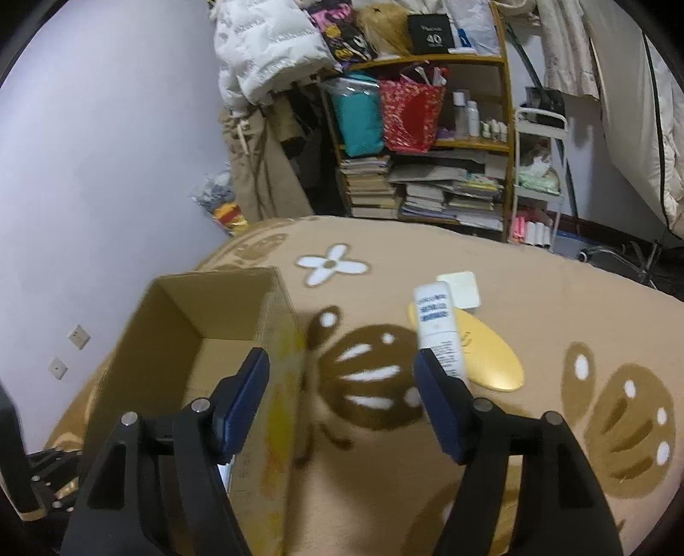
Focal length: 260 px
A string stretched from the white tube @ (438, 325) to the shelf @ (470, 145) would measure thirty-two inches.
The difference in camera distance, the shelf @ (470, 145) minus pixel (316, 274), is fifteen inches.
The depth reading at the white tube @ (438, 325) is nine inches.
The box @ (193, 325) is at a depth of eleven inches.
